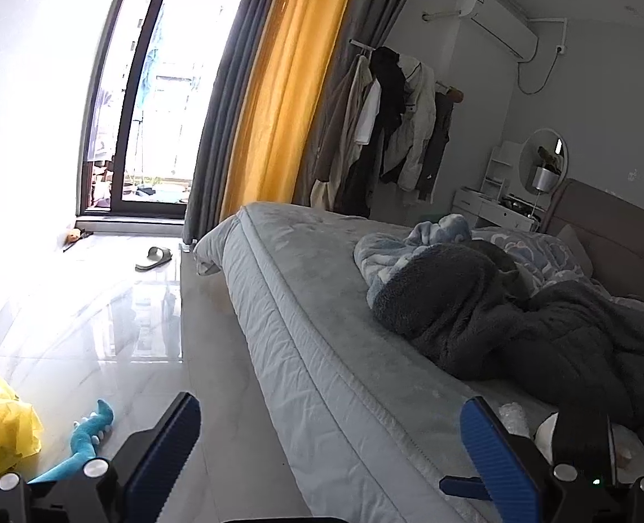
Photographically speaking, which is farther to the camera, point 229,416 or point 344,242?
point 344,242

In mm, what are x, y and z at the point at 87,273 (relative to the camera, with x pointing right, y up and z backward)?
(-1082, -21, -1336)

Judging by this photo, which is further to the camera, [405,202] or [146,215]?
[405,202]

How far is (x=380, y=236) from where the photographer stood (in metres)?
0.84

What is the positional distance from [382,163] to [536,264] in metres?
1.41

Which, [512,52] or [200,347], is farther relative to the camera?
[512,52]

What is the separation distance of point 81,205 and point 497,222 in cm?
281.1

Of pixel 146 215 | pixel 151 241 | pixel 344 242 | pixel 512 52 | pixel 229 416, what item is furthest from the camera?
pixel 512 52

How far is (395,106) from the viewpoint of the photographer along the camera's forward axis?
1813mm

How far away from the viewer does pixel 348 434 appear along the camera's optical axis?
1.351ft

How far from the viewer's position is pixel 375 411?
0.40 meters

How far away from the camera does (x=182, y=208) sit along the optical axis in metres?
2.15

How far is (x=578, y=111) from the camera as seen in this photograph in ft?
6.20

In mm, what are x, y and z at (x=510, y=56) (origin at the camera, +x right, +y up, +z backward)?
(1589, 1833, -2290)

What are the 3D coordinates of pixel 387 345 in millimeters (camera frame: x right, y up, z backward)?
(102, -129, -520)

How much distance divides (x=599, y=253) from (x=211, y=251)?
2118 mm

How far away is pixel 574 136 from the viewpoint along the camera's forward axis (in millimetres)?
1953

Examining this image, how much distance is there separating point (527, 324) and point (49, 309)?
146.4 centimetres

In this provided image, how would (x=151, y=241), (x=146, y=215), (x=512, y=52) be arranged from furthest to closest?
(x=512, y=52) > (x=146, y=215) > (x=151, y=241)

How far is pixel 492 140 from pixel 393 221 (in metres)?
1.20

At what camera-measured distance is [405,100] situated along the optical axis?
1.93 metres

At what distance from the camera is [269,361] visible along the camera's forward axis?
0.66 m

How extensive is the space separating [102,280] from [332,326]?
1.23 meters
